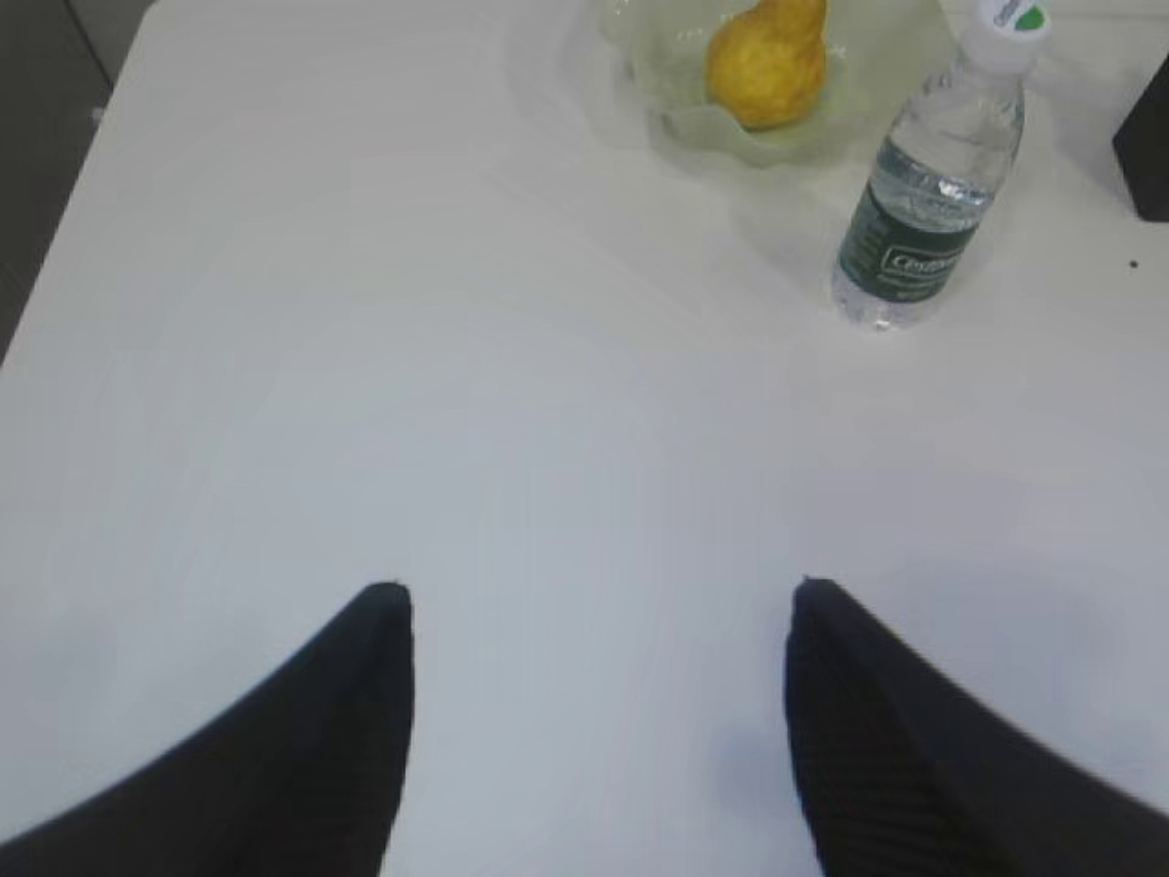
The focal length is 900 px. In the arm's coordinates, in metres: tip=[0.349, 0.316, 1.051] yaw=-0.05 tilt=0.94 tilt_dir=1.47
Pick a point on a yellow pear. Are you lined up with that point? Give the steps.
Yellow pear: at (764, 55)
Where the gripper would land if lowered vertically: (549, 865)
Gap right in the image ≈ 0.103 m
Gap up in the image ≈ 0.382 m
Image right, in the arm's axes = (cos(yaw), sin(yaw)) = (cos(-0.05), sin(-0.05)) = (0.999, -0.050)
Image up, in the arm's axes = (-sin(yaw), cos(yaw)) = (0.050, 0.999)
Move = gap right × image right + gap up × image up = 0.103 × (0.999, -0.050) + 0.382 × (0.050, 0.999) = (0.122, 0.376) m
New position = tip + move = (0.349, 0.316) + (0.122, 0.376) = (0.471, 0.692) m
Distance to move = √(0.122² + 0.376²) = 0.395 m
Lined up (within 0.02 m)? 0.395 ≥ 0.02, so no
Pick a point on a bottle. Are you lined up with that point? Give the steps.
Bottle: at (952, 141)
Where the gripper would land if lowered vertically: (549, 865)
Gap right in the image ≈ 0.155 m
Gap up in the image ≈ 0.253 m
Image right, in the arm's axes = (cos(yaw), sin(yaw)) = (cos(-0.05), sin(-0.05)) = (0.999, -0.050)
Image up, in the arm's axes = (-sin(yaw), cos(yaw)) = (0.050, 0.999)
Move = gap right × image right + gap up × image up = 0.155 × (0.999, -0.050) + 0.253 × (0.050, 0.999) = (0.167, 0.245) m
New position = tip + move = (0.349, 0.316) + (0.167, 0.245) = (0.516, 0.561) m
Distance to move = √(0.167² + 0.245²) = 0.297 m
Lined up (within 0.02 m)? 0.297 ≥ 0.02, so no
